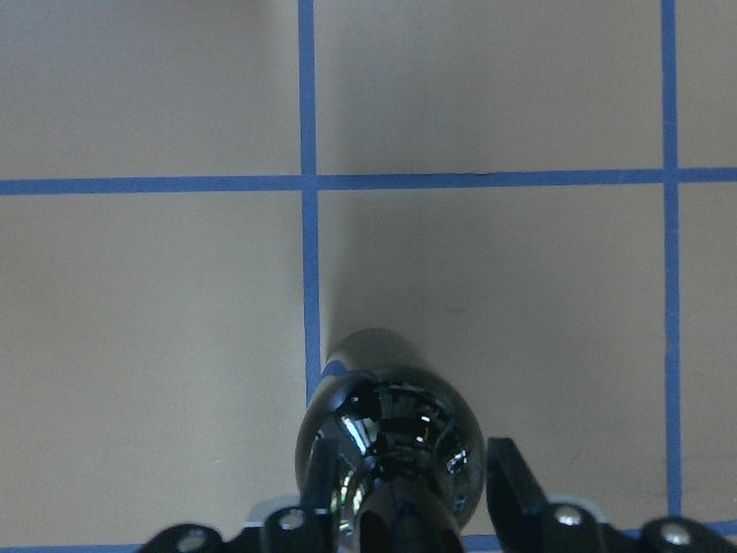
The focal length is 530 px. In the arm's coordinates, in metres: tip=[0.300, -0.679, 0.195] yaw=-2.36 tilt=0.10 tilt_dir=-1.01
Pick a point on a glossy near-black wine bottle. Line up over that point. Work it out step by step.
Glossy near-black wine bottle: pixel (385, 433)
Going straight down, the gripper lands at: (412, 469)
Gap right in the picture: about -0.007 m
Gap up in the picture: about 0.006 m
Picture right, in the arm's axes = (cos(yaw), sin(yaw)) = (cos(-2.36), sin(-2.36)) = (-0.710, -0.704)
Picture up, in the arm's axes = (-sin(yaw), cos(yaw)) = (0.704, -0.710)
Move = gap right * picture right + gap up * picture up = -0.007 * (-0.710, -0.704) + 0.006 * (0.704, -0.710) = (0.009, 0.001) m
New position = tip + move = (0.300, -0.679) + (0.009, 0.001) = (0.309, -0.678) m
Distance to move = sqrt(0.009^2 + 0.001^2) = 0.009 m
Already lined up (within 0.02 m)? 0.009 < 0.02, so yes
